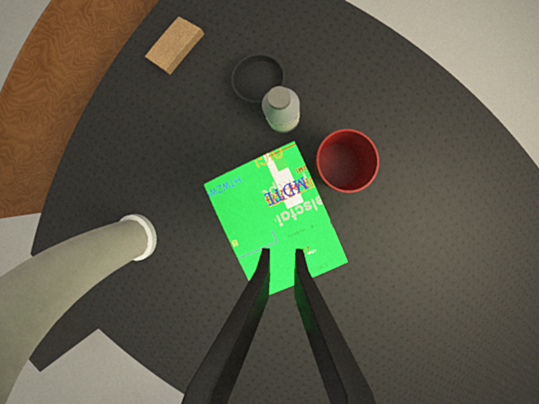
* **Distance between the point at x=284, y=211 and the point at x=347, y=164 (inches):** 10.1
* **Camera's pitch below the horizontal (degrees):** 83
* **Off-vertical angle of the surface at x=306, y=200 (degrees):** 90
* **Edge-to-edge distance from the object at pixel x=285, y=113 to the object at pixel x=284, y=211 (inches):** 2.1
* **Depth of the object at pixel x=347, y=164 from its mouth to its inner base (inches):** 4.1
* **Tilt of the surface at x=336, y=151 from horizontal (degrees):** 0
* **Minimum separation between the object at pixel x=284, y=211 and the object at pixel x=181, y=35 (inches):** 10.6
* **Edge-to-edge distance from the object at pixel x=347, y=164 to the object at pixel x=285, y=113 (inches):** 2.1
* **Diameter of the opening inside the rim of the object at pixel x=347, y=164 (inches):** 3.2
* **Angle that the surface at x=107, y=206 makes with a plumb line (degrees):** 90
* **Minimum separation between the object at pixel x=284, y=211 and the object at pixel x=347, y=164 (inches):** 0.8
